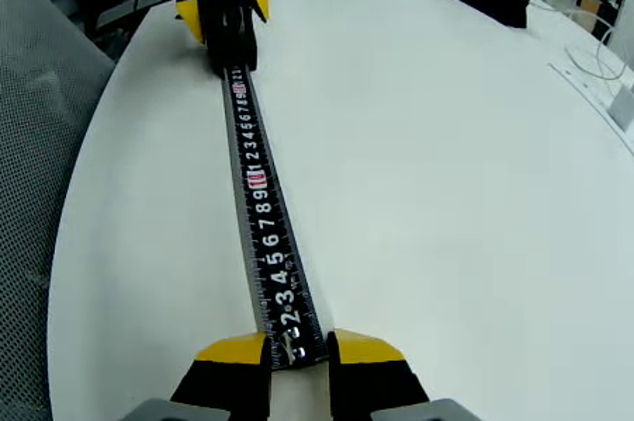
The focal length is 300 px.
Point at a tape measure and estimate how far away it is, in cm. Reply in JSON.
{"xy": [281, 298], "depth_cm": 12.6}
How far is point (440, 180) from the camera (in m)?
0.173
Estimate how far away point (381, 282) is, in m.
0.139
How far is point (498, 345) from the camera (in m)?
0.110
